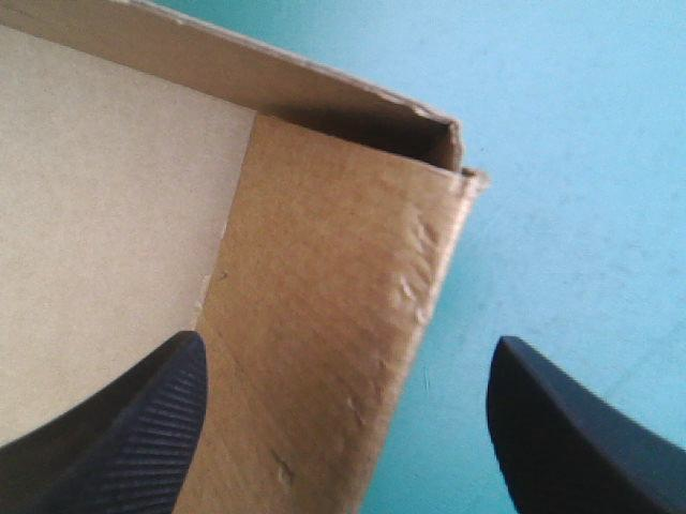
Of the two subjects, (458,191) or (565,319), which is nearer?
(458,191)

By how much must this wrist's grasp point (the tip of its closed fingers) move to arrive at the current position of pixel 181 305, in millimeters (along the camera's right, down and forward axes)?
(-65, -3, 88)

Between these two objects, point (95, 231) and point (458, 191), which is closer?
point (458, 191)

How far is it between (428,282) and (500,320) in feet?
0.39

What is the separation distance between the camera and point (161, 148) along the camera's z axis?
0.668ft

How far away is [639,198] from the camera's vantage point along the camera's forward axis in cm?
19.7

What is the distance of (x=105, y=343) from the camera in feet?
0.70

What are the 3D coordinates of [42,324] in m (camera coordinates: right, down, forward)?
(-0.120, 0.037, 0.215)

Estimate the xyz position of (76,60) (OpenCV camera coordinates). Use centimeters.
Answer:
(-10.0, -6.5, 20.1)

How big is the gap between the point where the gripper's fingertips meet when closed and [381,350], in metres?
0.02

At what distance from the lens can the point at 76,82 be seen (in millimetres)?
202

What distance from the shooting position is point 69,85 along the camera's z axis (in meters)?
0.20

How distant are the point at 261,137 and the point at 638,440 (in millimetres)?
148

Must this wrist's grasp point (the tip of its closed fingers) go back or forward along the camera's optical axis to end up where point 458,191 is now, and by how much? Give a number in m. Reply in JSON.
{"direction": "back", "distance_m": 0.025}

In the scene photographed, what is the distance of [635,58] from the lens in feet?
0.62

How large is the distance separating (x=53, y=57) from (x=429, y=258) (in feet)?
0.58

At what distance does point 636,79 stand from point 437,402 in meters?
0.14

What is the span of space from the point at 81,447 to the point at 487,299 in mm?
160

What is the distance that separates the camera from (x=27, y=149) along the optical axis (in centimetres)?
20.7

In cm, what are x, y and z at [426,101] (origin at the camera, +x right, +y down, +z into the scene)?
(3.1, -4.9, 19.6)

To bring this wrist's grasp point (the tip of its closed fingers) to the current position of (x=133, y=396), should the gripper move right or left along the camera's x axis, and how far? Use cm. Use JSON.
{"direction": "left", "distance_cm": 3.6}

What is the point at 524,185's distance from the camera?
7.81 inches

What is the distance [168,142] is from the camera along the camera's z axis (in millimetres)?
203
